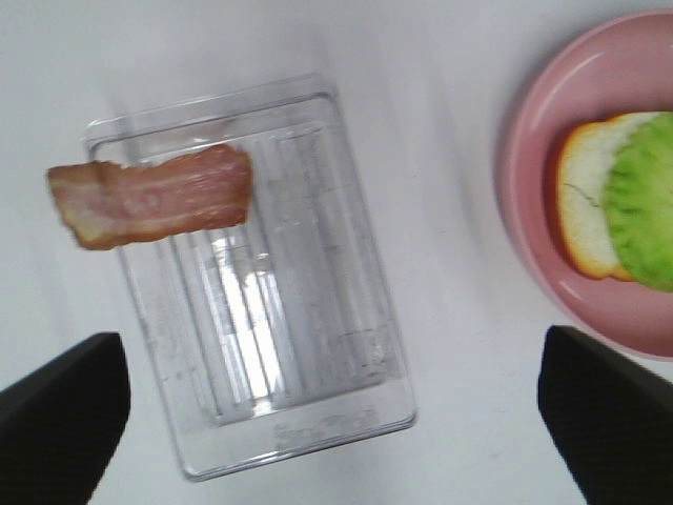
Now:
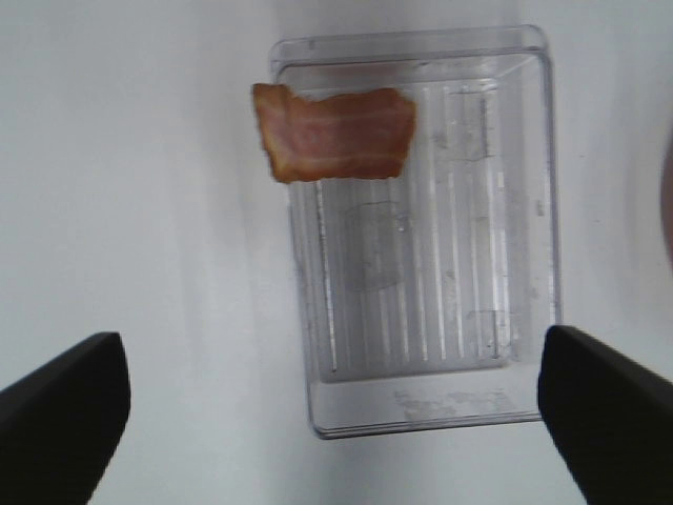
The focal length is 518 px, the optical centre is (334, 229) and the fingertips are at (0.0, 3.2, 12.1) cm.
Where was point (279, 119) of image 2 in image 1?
[89, 194]
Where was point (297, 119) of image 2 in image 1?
[127, 187]
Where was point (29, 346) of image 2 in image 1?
out of view
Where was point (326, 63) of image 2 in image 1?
[143, 133]
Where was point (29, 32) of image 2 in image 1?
out of view
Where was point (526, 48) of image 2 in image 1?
[315, 94]
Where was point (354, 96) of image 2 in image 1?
[192, 156]
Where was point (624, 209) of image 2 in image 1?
[464, 218]
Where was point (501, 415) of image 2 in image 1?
[363, 431]
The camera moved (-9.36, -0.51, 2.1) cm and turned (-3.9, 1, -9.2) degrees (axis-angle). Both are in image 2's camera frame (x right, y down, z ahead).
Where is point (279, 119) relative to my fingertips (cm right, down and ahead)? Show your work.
In image 1: (89, 194)
Lens distortion: small
Corrected for the turn = (89, 194) rotated by (3.9, -1, 9.2) degrees = (87, 118)
Parallax in x = 87 − 279 = -192 px
Pixels from centre = 87 − 334 = -247 px
Depth = (focal length × move right − pixels from centre × move ahead) ÷ parallax = (518 × (-9.36) − (-247) × 2.1) ÷ (-192) = (-4848.48 − (-518.7)) ÷ (-192) = -4329.78 ÷ (-192) = 22.6 cm
Right of the camera = (x − centre x) × depth ÷ focal length = (279 − 334) × 22.6 ÷ 518 = -2.4 cm
Down from the camera = (y − centre y) × depth ÷ focal length = (119 − 229) × 22.6 ÷ 518 = -4.8 cm
From the fingertips = (right, down, depth) − fingertips = (-2.4, -4.8, 22.6) − (0.0, 3.2, 12.1) = (-2.4, -8.0, 10.5) cm
Would closing now pinch that exact spot? no
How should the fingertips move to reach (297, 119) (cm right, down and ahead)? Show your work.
In image 1: (127, 187)
Lens distortion: small
Corrected for the turn = (127, 187) rotated by (3.9, -1, 9.2) degrees = (127, 117)
Parallax in x = 127 − 297 = -170 px
Pixels from centre = 127 − 334 = -207 px
Depth = (focal length × move right − pixels from centre × move ahead) ÷ parallax = (518 × (-9.36) − (-207) × 2.1) ÷ (-170) = (-4848.48 − (-434.7)) ÷ (-170) = -4413.78 ÷ (-170) = 26.0 cm
Right of the camera = (x − centre x) × depth ÷ focal length = (297 − 334) × 26.0 ÷ 518 = -1.9 cm
Down from the camera = (y − centre y) × depth ÷ focal length = (119 − 229) × 26.0 ÷ 518 = -5.5 cm
From the fingertips = (right, down, depth) − fingertips = (-1.9, -5.5, 26.0) − (0.0, 3.2, 12.1) = (-1.9, -8.7, 13.9) cm
Would closing now pinch that exact spot? no
